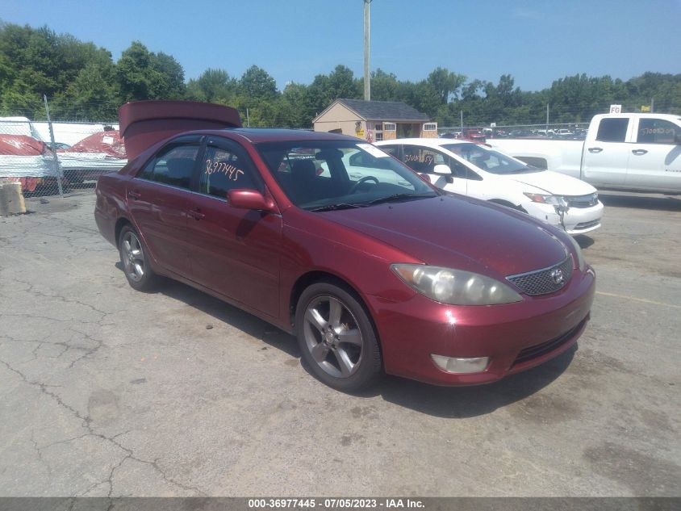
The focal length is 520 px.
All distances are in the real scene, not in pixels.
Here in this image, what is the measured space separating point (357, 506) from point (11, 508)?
1627mm

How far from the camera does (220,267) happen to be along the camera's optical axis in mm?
4210

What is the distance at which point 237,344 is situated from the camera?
14.0 ft

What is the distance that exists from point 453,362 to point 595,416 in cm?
99

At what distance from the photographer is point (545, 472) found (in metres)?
2.64

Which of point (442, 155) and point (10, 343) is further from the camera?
point (442, 155)

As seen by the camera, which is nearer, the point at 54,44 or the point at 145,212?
the point at 145,212

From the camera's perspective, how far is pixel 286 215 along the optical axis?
3.64 meters

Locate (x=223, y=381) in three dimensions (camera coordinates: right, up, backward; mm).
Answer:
(-826, -885, -3657)

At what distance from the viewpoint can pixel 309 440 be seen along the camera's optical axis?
2941 millimetres

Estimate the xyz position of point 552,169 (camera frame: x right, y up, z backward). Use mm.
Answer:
(4647, 1877, -11418)

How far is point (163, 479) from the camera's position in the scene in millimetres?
2650

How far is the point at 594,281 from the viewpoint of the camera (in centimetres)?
362

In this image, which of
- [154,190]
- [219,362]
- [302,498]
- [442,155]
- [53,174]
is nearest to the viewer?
[302,498]

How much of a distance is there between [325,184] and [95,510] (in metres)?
2.59

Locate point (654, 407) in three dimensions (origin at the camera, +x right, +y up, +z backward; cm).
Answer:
(194, -94, -321)

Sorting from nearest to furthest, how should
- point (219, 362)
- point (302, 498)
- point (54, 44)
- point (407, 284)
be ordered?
point (302, 498) → point (407, 284) → point (219, 362) → point (54, 44)

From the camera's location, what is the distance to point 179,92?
55.0m

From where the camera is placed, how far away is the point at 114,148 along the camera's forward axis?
15.8m

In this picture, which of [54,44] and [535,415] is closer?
[535,415]

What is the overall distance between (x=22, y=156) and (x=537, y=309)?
1414cm

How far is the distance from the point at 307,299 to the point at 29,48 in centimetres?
5131

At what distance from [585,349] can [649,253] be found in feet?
12.6
